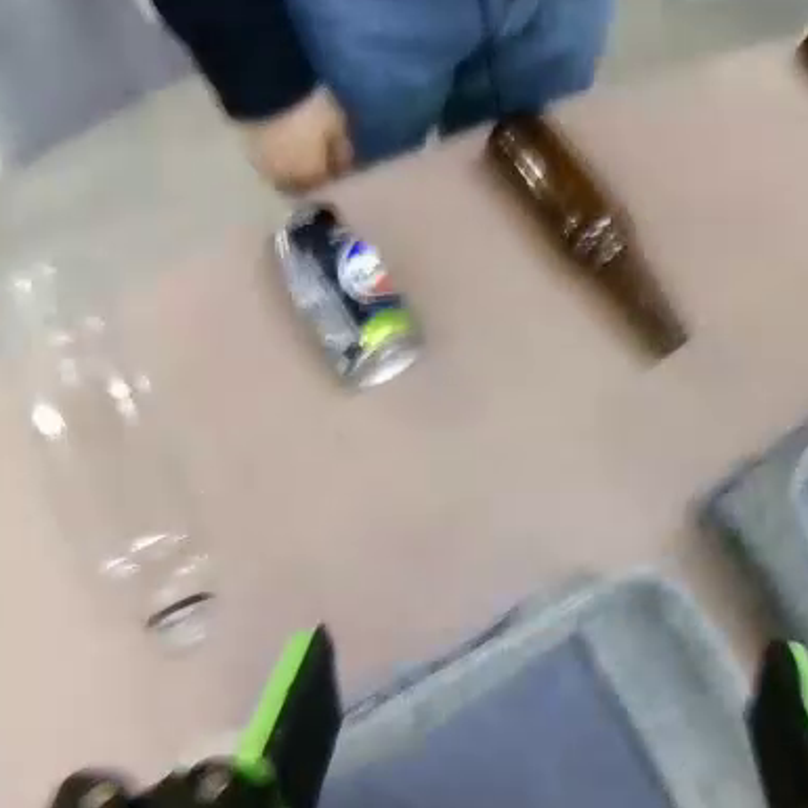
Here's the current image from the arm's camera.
<question>Tell me if the black can would slide into a 10 centimetres opening without touching the sides.</question>
<answer>Yes.</answer>
<question>What's the depth to the black can?</question>
<answer>Approximately 43.5 centimetres.</answer>
<question>Please tell me how long the black can is.</question>
<answer>12.1 centimetres.</answer>
